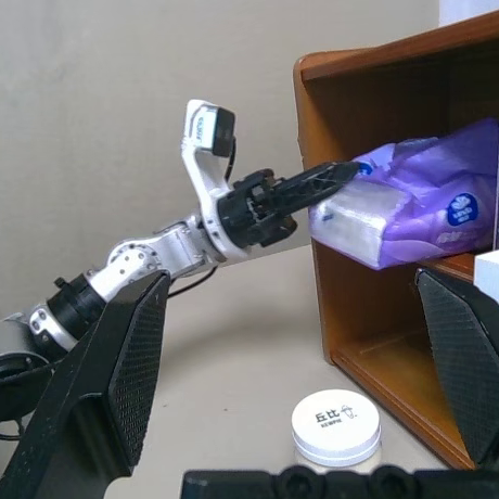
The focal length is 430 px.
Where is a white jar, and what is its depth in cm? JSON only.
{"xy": [335, 423], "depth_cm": 24.3}
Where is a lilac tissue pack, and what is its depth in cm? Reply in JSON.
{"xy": [420, 201], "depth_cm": 27.2}
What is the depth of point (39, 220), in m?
0.837
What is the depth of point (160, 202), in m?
0.885
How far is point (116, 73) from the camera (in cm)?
80.4
